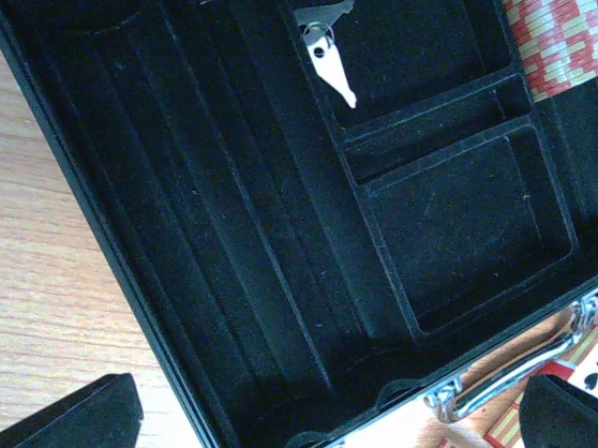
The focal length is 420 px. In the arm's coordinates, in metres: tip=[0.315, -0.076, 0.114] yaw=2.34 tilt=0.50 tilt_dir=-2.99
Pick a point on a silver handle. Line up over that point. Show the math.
Silver handle: at (453, 407)
Where the gripper would land: (267, 323)
Offset right in the picture ~ 0.088 m
Offset up in the picture ~ -0.045 m
Picture right, in the arm's axes = (cos(yaw), sin(yaw)) = (cos(2.34), sin(2.34)) = (-0.696, 0.718)
Picture up, in the arm's axes = (-sin(yaw), cos(yaw)) = (-0.718, -0.696)
Move = offset right * picture right + offset up * picture up = 0.088 * (-0.696, 0.718) + (-0.045) * (-0.718, -0.696) = (-0.029, 0.095) m
New position = tip + move = (0.315, -0.076) + (-0.029, 0.095) = (0.286, 0.019) m
Length of the move = sqrt((-0.029)**2 + 0.095**2) = 0.099 m
Lined up already (within 0.02 m)? 0.099 >= 0.02, so no
